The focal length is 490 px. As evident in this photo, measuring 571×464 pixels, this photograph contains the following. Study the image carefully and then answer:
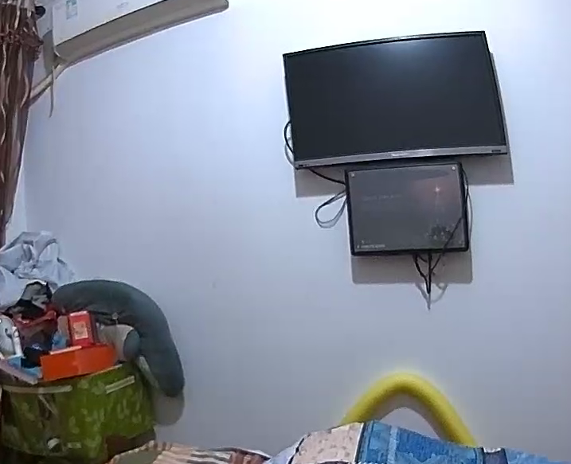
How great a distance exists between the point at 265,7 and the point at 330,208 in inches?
33.78

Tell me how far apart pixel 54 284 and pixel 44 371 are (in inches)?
21.65

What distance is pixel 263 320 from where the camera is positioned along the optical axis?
1.771 metres

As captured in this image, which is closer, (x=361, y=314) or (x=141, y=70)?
(x=361, y=314)

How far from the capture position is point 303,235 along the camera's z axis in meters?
1.748

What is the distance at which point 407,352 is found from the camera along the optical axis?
1615 mm

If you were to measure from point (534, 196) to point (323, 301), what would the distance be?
831mm

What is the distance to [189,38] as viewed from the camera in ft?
6.341

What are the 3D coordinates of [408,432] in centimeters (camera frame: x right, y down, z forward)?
(26.1, 39.9, 92.9)

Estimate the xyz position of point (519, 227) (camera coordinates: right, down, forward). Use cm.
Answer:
(78.4, -5.0, 152.5)

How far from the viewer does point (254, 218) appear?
5.924 ft

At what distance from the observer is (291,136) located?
1.704 meters

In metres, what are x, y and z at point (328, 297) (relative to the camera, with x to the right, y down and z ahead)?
(0.151, 0.225, 1.708)

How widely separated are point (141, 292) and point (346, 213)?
2.638ft

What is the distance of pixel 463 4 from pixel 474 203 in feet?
2.455

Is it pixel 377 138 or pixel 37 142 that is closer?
pixel 377 138

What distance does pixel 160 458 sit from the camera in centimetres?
113.4

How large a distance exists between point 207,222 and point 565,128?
1364mm

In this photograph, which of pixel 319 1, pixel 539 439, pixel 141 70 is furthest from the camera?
pixel 141 70

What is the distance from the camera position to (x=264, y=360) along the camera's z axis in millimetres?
1758

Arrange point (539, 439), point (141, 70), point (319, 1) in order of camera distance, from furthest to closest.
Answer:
point (141, 70), point (319, 1), point (539, 439)

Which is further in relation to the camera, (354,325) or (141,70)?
(141,70)

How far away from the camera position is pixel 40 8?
2.170 m
